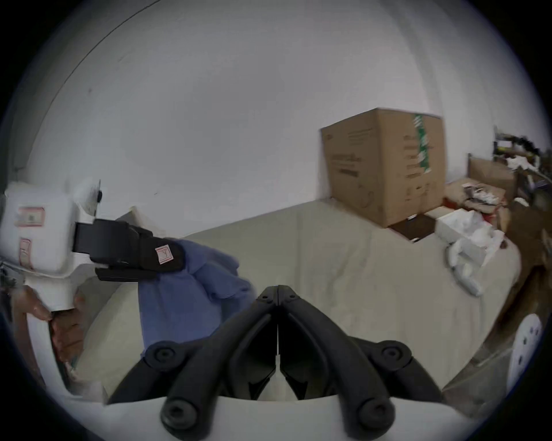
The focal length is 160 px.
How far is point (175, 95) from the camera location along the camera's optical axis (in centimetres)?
75.9

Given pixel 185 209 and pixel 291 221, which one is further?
pixel 185 209

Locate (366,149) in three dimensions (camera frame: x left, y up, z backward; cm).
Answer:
(-38.9, 31.0, -59.2)

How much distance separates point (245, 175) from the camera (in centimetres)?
104.7

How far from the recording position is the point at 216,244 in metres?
0.870

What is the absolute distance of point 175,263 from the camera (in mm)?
149

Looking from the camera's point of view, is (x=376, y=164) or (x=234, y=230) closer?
(x=376, y=164)

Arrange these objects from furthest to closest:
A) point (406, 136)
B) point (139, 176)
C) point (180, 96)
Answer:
point (139, 176) > point (180, 96) > point (406, 136)

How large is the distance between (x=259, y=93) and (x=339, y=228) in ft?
3.168

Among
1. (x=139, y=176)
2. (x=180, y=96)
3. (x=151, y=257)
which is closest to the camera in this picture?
(x=151, y=257)

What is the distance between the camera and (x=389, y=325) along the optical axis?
260 millimetres

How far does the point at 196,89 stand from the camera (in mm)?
774

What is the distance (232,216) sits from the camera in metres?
1.137

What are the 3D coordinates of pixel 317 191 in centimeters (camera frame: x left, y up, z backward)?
(-30.3, 21.2, -114.7)

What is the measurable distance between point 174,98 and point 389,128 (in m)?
1.268

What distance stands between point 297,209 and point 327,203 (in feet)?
0.682

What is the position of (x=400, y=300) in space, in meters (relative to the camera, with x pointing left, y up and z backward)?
(-0.317, -0.203, -0.303)

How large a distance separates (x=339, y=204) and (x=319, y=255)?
527 mm

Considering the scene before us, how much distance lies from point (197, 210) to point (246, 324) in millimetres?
1166

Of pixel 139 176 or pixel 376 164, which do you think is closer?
pixel 376 164

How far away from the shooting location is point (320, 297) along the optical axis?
0.404 meters

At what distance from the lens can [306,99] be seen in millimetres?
891

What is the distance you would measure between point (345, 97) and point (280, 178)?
0.784 meters
